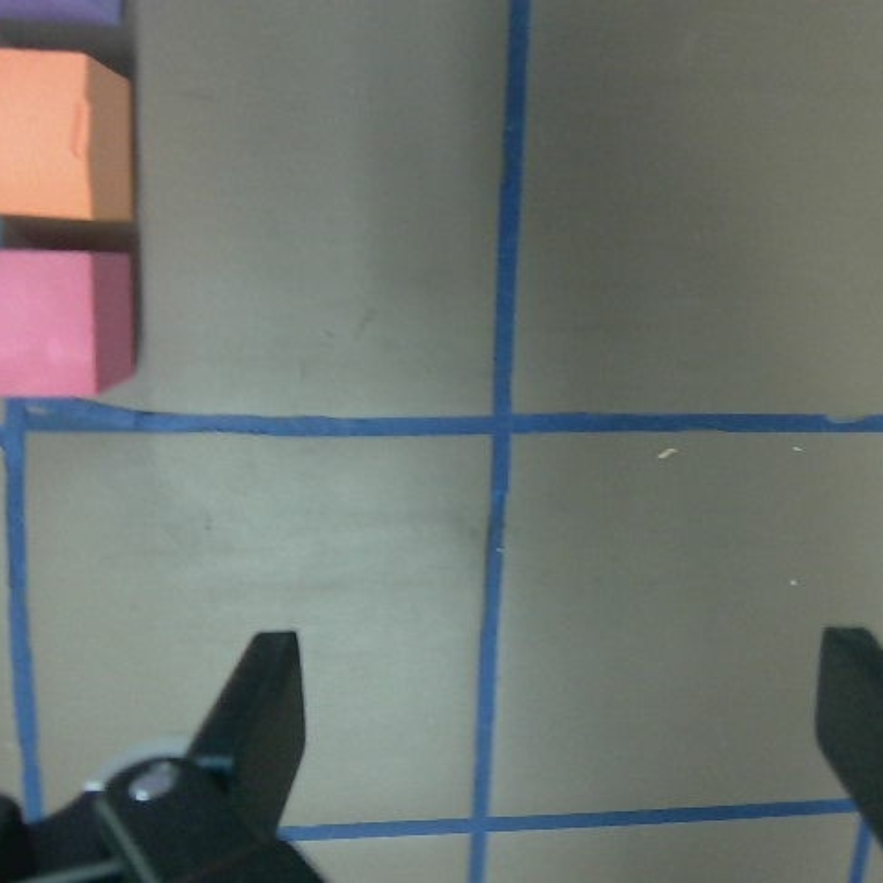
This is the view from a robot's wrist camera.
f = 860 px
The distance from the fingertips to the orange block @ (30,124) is 30.1 cm.
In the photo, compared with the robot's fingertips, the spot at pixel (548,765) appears lower.
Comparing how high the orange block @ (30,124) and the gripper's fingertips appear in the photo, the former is higher.
